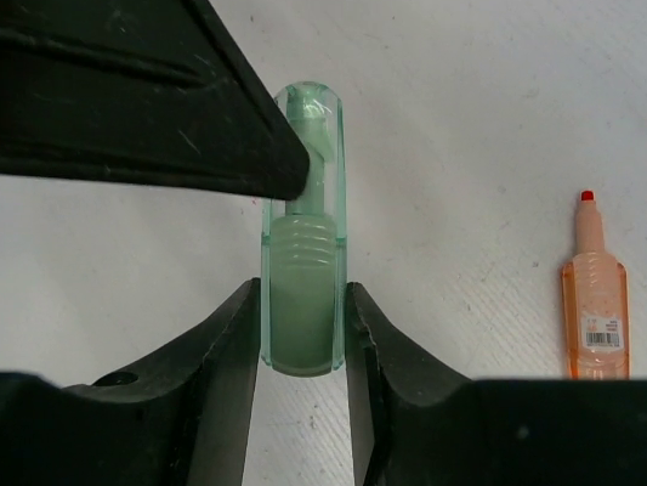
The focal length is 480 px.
farther from viewpoint the green marker located at column 302, row 272 vs the orange marker located at column 594, row 300 ... The orange marker
pixel column 441, row 351 vs pixel column 160, row 386 nearer camera ... Pixel column 160, row 386
depth at pixel column 483, row 142 ... 9.7 in
larger camera distance pixel column 257, row 164 or pixel column 54, row 88 ... Pixel column 257, row 164
pixel column 282, row 58 depth from viewpoint ... 11.1 in
pixel column 180, row 325 range from camera ... 10.5 in
